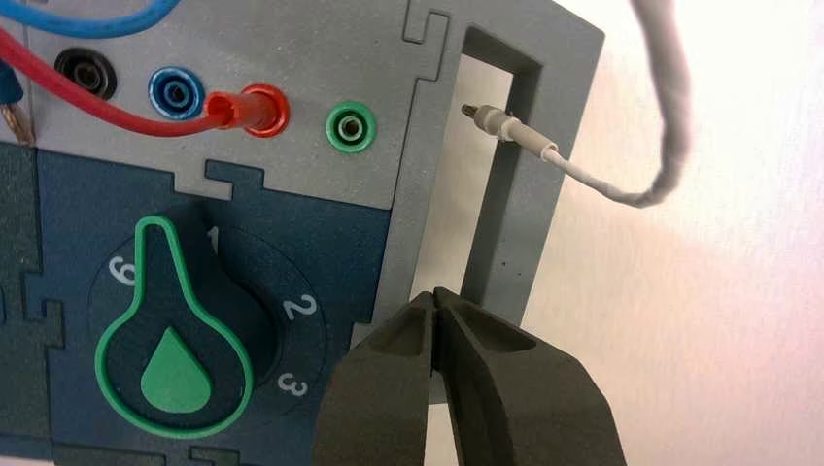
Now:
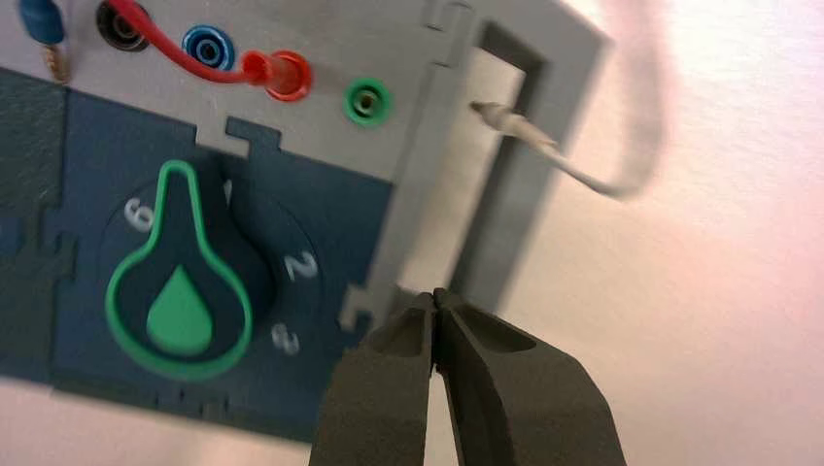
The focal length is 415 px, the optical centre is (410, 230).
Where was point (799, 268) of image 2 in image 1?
[806, 400]
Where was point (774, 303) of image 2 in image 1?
[781, 430]
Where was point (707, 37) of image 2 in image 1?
[734, 193]
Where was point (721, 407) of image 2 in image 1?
out of view
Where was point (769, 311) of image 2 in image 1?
[775, 437]
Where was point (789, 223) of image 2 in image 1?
[799, 360]
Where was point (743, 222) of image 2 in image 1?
[756, 357]
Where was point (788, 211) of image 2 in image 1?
[799, 349]
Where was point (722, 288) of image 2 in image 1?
[731, 415]
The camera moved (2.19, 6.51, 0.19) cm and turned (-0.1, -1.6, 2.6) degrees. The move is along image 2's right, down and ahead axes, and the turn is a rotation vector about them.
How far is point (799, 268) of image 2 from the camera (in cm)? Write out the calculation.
Same point in image 1: (806, 400)
Lens distortion: small
With the camera's turn undone = (806, 400) rotated by (0.1, 1.6, -2.6) degrees = (836, 385)
Shift in y = 385 - 268 = 117 px
Pixels from centre = 385 - 230 = 155 px
Depth = (focal length * move down - pixels from centre * move ahead) / shift = (415 * 6.51 - 155 * 0.19) / 117 = (2701.65 - 29.45) / 117 = 2672.2 / 117 = 22.8 cm
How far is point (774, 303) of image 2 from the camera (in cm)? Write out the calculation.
Same point in image 1: (781, 430)
Lens distortion: small
With the camera's turn undone = (781, 430) rotated by (0.1, 1.6, -2.6) degrees = (811, 417)
Shift in y = 417 - 303 = 114 px
Pixels from centre = 417 - 230 = 187 px
Depth = (focal length * move down - pixels from centre * move ahead) / shift = (415 * 6.51 - 187 * 0.19) / 114 = (2701.65 - 35.53) / 114 = 2666.12 / 114 = 23.4 cm
